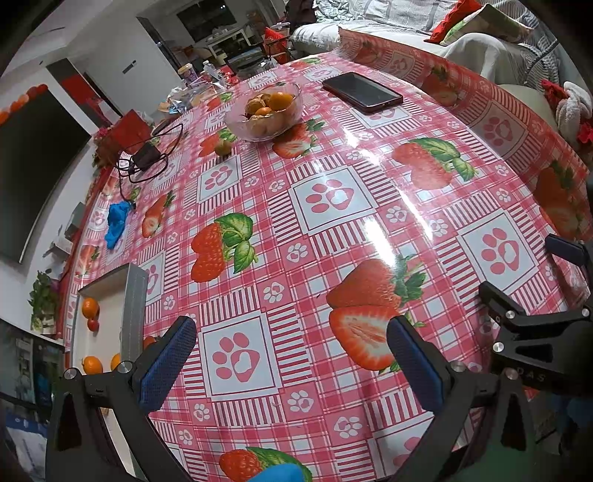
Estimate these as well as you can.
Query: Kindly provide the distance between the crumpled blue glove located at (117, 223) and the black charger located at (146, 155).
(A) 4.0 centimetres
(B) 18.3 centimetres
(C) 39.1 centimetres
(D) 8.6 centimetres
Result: (B)
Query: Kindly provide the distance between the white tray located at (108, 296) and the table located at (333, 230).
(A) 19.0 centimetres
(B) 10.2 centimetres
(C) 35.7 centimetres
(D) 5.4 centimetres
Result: (C)
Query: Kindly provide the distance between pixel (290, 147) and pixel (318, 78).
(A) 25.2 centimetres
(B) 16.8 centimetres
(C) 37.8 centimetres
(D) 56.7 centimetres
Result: (A)
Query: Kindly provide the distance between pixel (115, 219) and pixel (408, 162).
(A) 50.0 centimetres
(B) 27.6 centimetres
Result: (A)
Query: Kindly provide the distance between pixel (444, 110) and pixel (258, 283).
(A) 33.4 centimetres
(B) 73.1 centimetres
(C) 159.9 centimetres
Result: (A)
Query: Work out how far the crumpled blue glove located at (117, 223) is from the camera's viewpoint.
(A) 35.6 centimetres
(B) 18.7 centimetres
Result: (A)
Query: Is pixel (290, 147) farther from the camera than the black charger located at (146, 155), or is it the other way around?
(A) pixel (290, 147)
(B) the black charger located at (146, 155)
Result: (B)
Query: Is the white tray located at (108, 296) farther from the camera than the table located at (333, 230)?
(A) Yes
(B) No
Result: (A)
